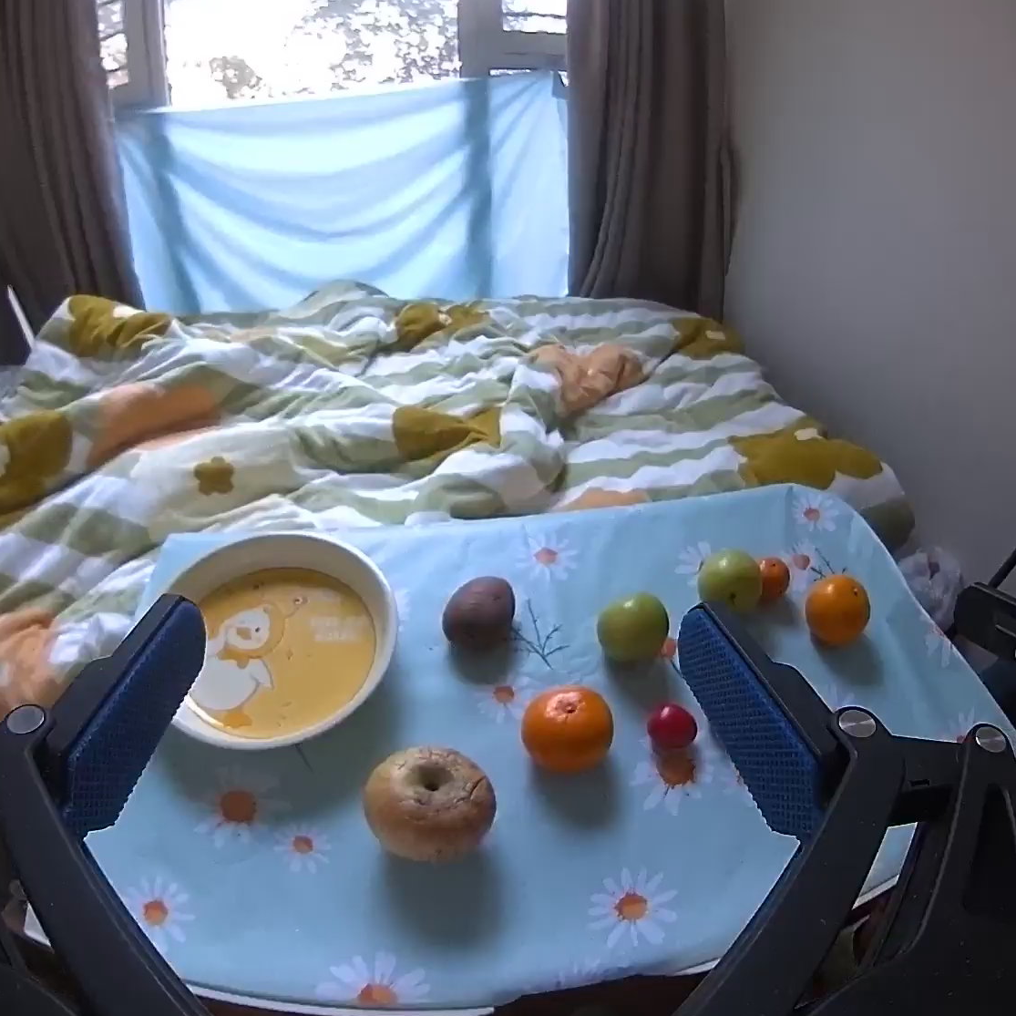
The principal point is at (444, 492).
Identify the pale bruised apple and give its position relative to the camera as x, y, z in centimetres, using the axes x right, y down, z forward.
(-0.7, 18.5, 24.3)
